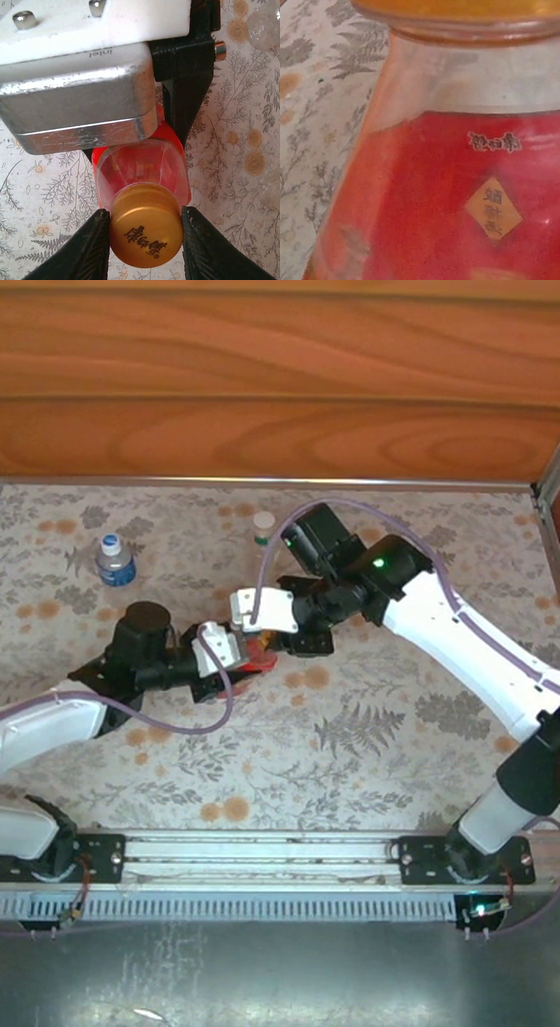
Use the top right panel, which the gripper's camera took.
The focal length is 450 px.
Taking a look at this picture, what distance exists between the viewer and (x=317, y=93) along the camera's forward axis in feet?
1.52

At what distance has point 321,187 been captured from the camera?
368 mm

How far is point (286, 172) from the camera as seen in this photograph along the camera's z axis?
39.8cm

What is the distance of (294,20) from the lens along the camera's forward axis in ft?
1.98

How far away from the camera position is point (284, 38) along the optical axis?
577 mm

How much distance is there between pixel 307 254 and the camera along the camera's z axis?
0.33 m

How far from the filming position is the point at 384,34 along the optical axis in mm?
491

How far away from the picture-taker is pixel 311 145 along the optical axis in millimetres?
411
